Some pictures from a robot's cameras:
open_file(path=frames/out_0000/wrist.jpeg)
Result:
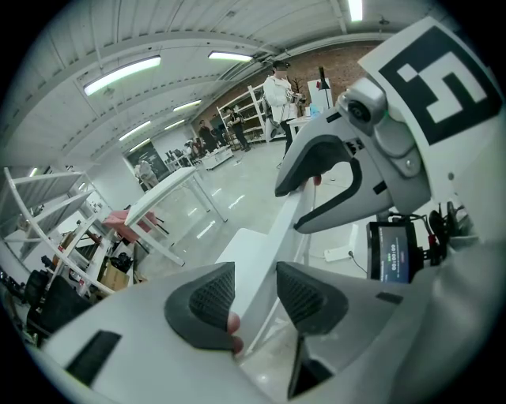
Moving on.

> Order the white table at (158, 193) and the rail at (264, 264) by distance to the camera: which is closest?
the rail
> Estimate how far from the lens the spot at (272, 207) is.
145.4 centimeters
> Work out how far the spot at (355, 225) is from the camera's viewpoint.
86.7 centimeters
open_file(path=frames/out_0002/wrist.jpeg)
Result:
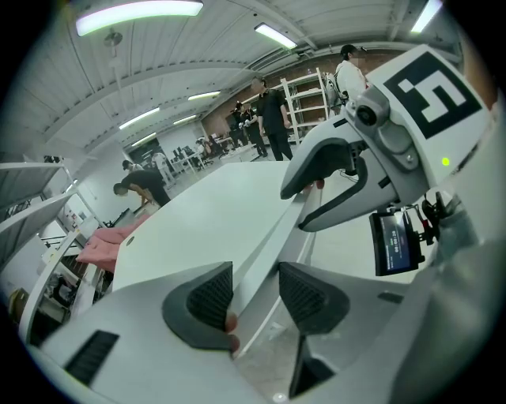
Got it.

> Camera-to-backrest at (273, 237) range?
11.5 centimeters
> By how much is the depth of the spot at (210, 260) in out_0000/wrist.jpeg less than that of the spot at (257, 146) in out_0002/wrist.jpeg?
220.5 centimeters
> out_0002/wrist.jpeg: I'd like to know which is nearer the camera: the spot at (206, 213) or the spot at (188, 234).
the spot at (188, 234)
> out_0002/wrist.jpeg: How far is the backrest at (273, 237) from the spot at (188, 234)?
28.4 centimeters
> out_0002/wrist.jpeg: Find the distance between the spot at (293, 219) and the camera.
12.2 centimeters
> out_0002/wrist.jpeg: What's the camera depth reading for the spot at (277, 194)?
32.4 centimeters
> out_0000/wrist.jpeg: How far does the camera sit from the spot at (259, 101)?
328.5 centimeters
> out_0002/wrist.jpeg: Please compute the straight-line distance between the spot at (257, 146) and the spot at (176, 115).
470.7 centimeters
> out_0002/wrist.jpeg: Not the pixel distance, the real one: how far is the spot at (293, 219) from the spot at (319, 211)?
2.8 centimeters
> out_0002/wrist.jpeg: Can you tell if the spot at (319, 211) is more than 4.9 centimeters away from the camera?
yes
